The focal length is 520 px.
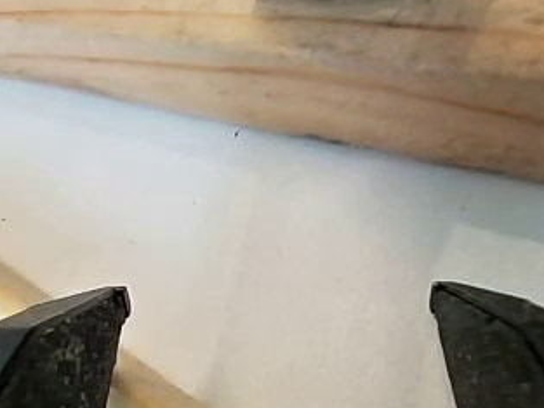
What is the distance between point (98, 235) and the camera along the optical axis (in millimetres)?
147

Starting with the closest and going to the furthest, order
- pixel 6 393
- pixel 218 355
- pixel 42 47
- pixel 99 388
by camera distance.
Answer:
pixel 6 393, pixel 99 388, pixel 218 355, pixel 42 47

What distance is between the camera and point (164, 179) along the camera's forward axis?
0.486 feet

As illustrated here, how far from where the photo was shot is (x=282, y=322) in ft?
0.383

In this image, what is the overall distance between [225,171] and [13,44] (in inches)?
3.32

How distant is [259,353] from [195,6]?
8.3 centimetres

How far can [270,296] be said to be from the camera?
121mm

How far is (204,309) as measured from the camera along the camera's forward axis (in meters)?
0.125

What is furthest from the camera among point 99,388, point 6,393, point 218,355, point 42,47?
point 42,47

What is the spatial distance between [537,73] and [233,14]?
2.58 inches

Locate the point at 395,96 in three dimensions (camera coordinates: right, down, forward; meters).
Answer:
(0.025, -0.021, 0.109)

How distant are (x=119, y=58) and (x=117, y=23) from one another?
0.033ft

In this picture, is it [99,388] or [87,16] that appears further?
[87,16]

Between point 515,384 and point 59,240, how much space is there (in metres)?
0.126

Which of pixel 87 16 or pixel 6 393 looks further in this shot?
pixel 87 16

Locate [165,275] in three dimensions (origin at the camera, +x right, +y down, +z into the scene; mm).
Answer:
(-27, 18, 133)

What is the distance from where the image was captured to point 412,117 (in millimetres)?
112

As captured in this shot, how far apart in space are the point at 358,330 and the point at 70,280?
81 mm

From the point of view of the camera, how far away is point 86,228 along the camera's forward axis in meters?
0.150

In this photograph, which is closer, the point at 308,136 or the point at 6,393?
the point at 6,393

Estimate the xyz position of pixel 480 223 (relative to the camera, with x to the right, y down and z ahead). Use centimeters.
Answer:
(4.4, 0.4, 11.2)

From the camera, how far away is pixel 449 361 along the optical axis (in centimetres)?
8.5

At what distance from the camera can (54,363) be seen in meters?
0.072
